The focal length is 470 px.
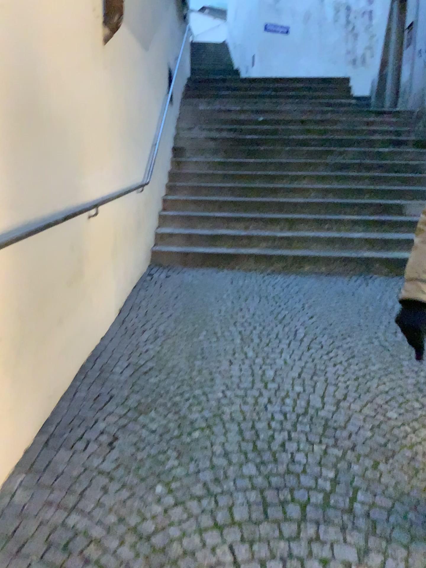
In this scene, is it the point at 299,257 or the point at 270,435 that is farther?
the point at 299,257

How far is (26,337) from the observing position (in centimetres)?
176

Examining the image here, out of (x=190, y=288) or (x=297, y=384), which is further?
(x=190, y=288)

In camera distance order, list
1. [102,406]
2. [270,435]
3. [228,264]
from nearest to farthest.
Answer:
[270,435], [102,406], [228,264]

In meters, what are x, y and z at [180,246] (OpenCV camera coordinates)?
(-0.33, -0.32, 4.85)

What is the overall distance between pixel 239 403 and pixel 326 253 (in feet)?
9.56

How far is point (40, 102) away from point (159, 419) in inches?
54.9

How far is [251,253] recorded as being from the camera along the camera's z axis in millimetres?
4801

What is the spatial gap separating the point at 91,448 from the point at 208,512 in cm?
56

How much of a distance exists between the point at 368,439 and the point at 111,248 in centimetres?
187

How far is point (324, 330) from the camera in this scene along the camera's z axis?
124 inches

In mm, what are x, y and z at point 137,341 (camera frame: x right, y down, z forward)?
(-452, 388, 2859)

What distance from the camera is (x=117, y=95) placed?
3.01 meters

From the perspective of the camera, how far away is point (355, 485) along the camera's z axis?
1.72 metres

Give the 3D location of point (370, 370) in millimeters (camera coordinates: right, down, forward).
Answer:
(877, 514, 2611)

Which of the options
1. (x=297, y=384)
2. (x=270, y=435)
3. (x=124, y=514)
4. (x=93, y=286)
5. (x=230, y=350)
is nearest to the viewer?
(x=124, y=514)

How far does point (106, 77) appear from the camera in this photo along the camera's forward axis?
277cm

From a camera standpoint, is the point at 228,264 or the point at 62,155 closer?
the point at 62,155

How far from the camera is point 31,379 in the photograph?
1.80 metres

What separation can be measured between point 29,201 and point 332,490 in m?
1.52

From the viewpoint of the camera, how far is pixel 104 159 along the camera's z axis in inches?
108

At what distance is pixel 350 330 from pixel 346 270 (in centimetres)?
145

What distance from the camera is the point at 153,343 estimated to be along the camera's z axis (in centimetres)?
285
